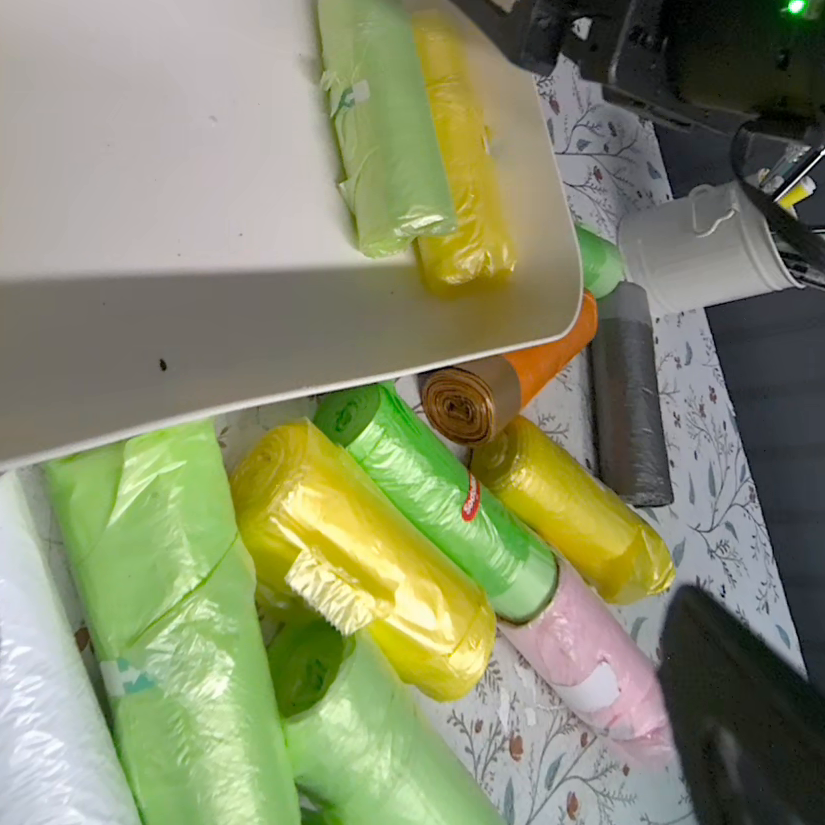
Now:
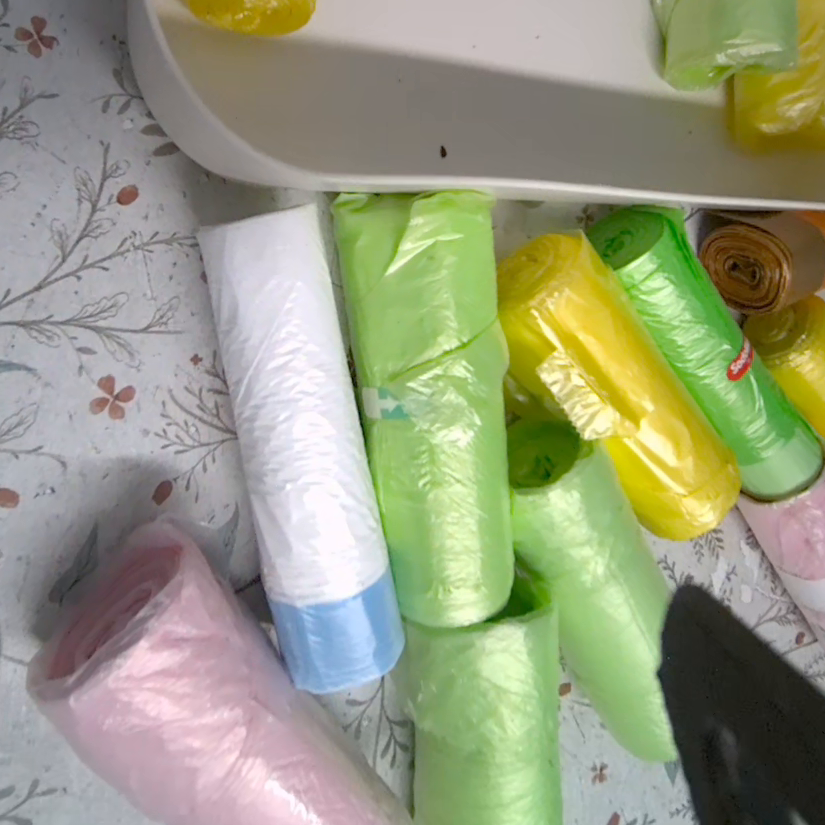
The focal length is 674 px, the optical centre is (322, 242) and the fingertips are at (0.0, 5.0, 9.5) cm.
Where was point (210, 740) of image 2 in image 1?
out of view
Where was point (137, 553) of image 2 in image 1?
out of view
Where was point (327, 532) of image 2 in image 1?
out of view
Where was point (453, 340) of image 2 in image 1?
[192, 579]
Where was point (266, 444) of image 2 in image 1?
out of view
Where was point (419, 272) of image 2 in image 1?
[144, 513]
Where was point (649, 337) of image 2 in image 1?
[388, 503]
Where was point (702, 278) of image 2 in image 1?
[425, 431]
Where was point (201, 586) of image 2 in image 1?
out of view
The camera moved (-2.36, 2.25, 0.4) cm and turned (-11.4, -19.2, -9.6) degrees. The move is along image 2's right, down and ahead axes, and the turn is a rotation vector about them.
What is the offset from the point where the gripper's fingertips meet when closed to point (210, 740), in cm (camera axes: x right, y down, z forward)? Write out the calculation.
Same point in image 1: out of view, so can't triangulate
Depth by eye ≈ 19.5 cm
Right of the camera ≈ -3.3 cm
Down from the camera ≈ 13.5 cm
From the fingertips = (right, down, depth) - fingertips = (-3.3, 13.5, 19.5) - (0.0, 5.0, 9.5) = (-3.3, 8.5, 10.0) cm
If I closed now, would that point be between the fingertips? no
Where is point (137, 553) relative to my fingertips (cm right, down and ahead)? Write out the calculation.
Same point in image 1: out of view, so can't triangulate
Depth by eye ≈ 21.0 cm
Right of the camera ≈ -5.8 cm
Down from the camera ≈ 9.1 cm
From the fingertips = (right, down, depth) - fingertips = (-5.8, 9.1, 21.0) - (0.0, 5.0, 9.5) = (-5.8, 4.1, 11.5) cm
If I closed now, would that point be between the fingertips? no
